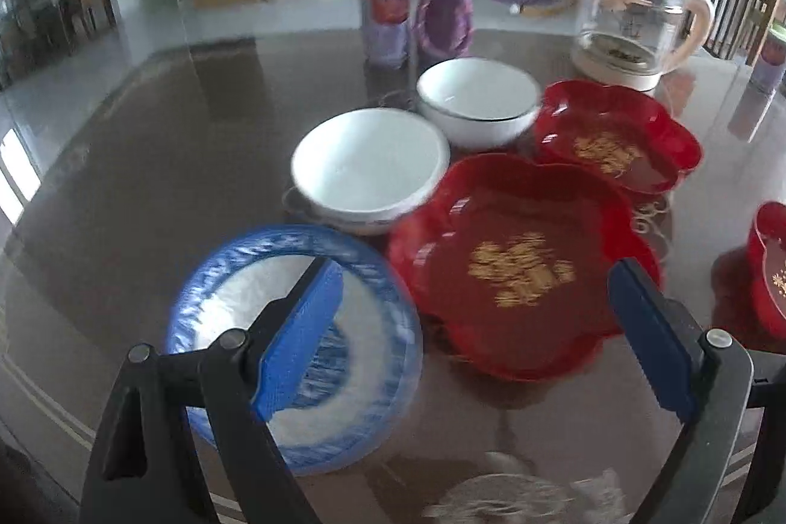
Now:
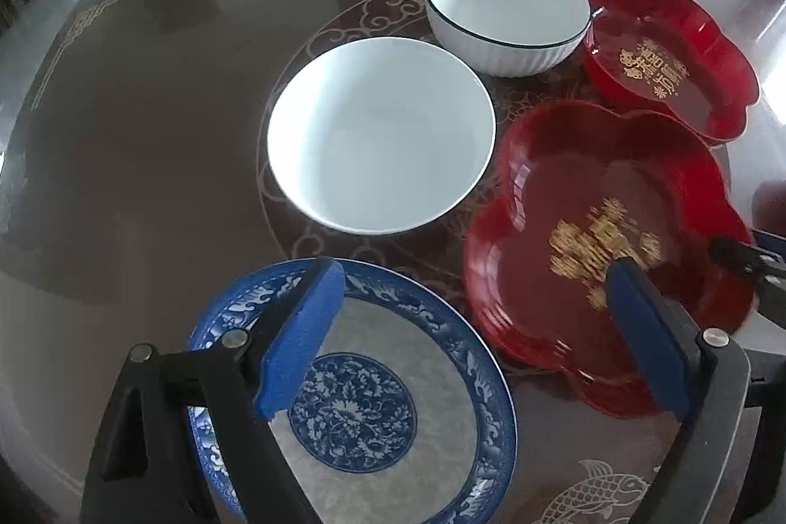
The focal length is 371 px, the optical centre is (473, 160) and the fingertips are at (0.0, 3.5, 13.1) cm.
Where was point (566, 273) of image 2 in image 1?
[482, 277]
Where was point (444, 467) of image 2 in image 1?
[355, 406]
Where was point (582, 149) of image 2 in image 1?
[509, 190]
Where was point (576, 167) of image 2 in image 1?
[503, 203]
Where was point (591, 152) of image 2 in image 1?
[517, 193]
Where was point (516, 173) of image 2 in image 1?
[453, 203]
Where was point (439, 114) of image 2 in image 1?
[414, 162]
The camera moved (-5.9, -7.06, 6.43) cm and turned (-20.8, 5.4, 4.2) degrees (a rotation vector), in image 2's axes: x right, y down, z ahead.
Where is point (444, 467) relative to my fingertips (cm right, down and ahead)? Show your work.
In image 1: (355, 406)
Lens distortion: too large to triangulate
Estimated depth: about 13.0 cm
Right of the camera: about -1.4 cm
Down from the camera: about 14.5 cm
From the fingertips = (right, down, depth) - fingertips = (-1.4, 14.5, 13.0) - (0.0, 3.5, 13.1) = (-1.4, 11.0, -0.1) cm
Between the fingers? no
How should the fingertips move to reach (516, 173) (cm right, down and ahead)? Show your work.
In image 1: (453, 203)
Lens distortion: small
With the camera's turn undone = (453, 203) rotated by (20.8, -5.4, -4.2) degrees = (415, 69)
Parallax in y = 69 - 173 = -104 px
Pixels from centre = 69 - 160 = -91 px
Depth = (focal length * move down - pixels from centre * move ahead) / parallax = (371 * (-7.06) - (-91) * 6.43) / (-104) = (-2619.26 - (-585.13)) / (-104) = -2034.13 / (-104) = 19.6 cm
Right of the camera = (x - centre x) * depth / focal length = (516 - 473) * 19.6 / 371 = 2.3 cm
Down from the camera = (y - centre y) * depth / focal length = (173 - 160) * 19.6 / 371 = 0.7 cm
From the fingertips = (right, down, depth) - fingertips = (2.3, 0.7, 19.6) - (0.0, 3.5, 13.1) = (2.3, -2.8, 6.5) cm
Between the fingers? no
